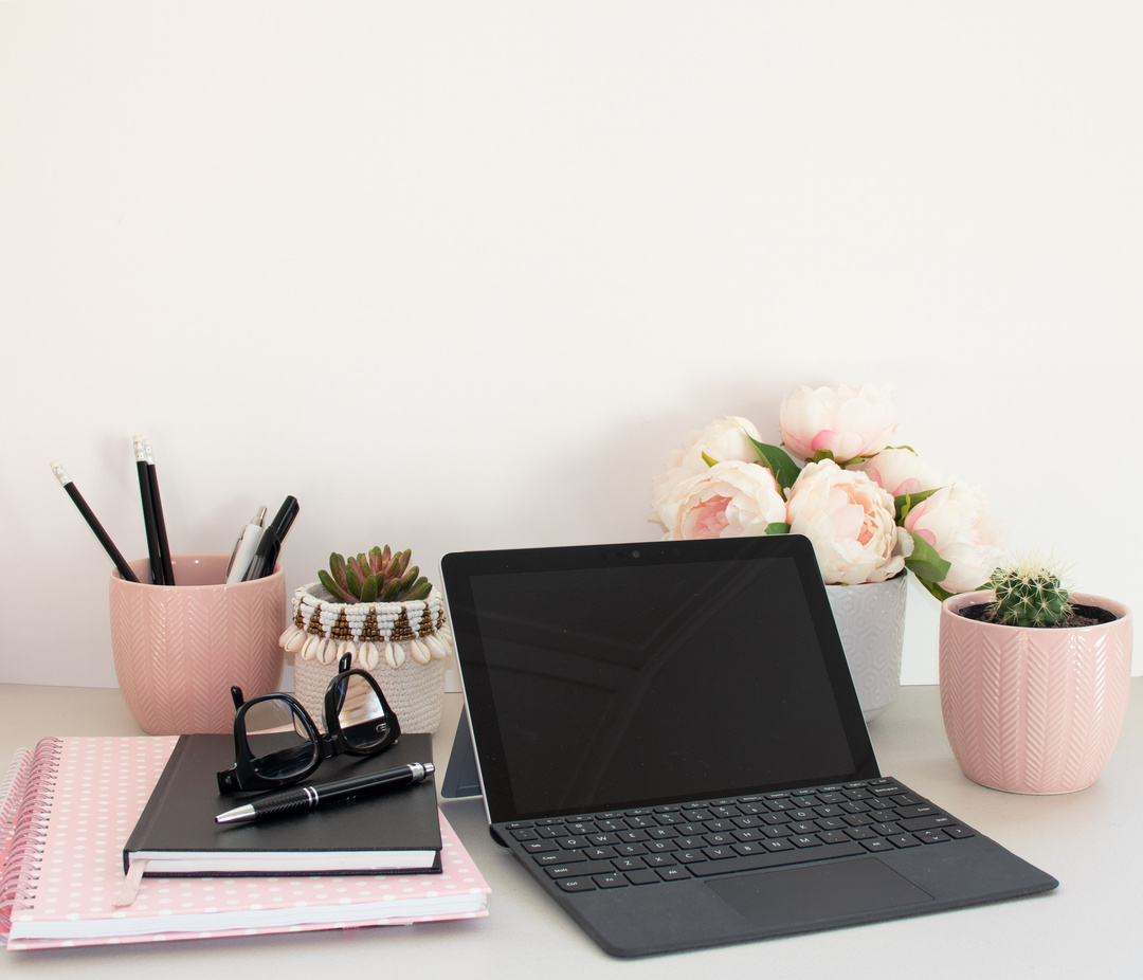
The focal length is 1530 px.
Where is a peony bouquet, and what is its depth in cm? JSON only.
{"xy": [832, 494], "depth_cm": 98.6}
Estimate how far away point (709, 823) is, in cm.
84.7
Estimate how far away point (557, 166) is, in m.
1.088
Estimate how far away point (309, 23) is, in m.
1.059
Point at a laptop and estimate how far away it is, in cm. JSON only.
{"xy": [693, 749], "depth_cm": 89.0}
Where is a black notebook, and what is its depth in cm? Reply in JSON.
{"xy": [286, 836], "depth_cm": 78.5}
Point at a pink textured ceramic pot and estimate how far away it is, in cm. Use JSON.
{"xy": [1033, 695], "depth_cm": 91.6}
